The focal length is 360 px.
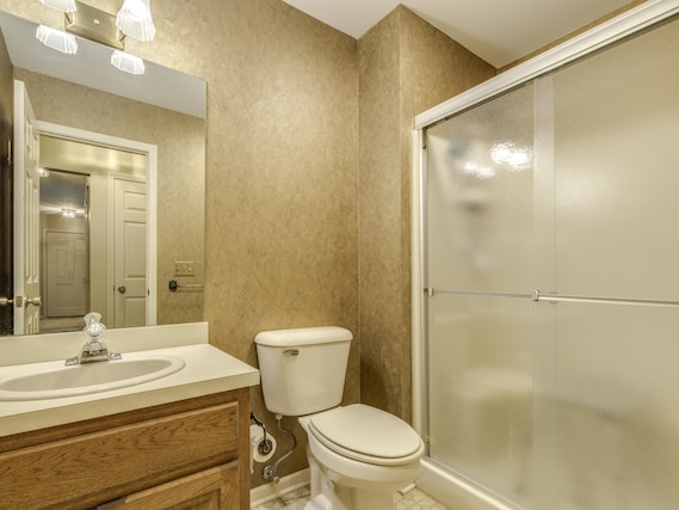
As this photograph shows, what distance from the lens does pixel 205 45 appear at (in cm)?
153

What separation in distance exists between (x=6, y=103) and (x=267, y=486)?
1.81 meters

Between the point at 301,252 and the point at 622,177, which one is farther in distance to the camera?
the point at 301,252

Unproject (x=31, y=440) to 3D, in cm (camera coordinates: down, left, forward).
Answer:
(40, 66, 77)

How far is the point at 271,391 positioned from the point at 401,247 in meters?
0.90

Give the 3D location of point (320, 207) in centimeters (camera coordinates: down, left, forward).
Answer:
(-25, 10, 189)

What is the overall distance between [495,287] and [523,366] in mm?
323

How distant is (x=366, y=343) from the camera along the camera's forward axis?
77.6 inches

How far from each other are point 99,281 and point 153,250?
22cm

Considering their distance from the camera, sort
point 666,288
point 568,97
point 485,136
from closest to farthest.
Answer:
point 666,288 < point 568,97 < point 485,136

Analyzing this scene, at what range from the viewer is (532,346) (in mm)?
1399

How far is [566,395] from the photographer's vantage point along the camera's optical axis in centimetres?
130

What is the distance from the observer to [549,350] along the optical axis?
135 cm

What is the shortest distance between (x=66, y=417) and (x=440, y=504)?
1.58 m

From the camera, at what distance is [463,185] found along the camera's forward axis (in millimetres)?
1676

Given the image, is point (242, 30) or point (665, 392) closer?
point (665, 392)

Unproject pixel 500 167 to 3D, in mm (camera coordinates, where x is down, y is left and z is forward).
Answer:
(-364, -673, 1520)

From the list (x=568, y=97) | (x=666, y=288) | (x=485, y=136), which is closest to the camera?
(x=666, y=288)

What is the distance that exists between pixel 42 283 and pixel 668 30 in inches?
84.0

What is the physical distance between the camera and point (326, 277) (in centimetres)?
190

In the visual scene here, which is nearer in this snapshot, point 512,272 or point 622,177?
point 622,177

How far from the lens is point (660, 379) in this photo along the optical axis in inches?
43.7

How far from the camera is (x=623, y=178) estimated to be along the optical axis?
1.18 meters
